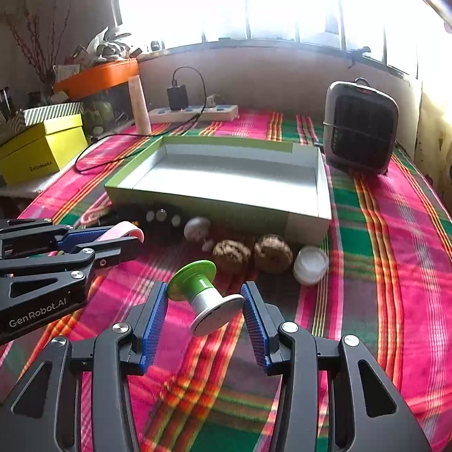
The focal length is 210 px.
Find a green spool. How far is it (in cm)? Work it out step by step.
Position in the image: (204, 296)
Opposite edges: (184, 266), (224, 325)
Apparent span = √((224 − 184)² + (325 − 266)²) = 71 px
Actual span ≈ 3.8 cm
Depth = focal length × actual span ÷ apparent span = 210 × 3.8 ÷ 71 = 11.2 cm
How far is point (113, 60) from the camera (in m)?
0.41
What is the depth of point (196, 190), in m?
0.26
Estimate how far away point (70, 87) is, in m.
0.44
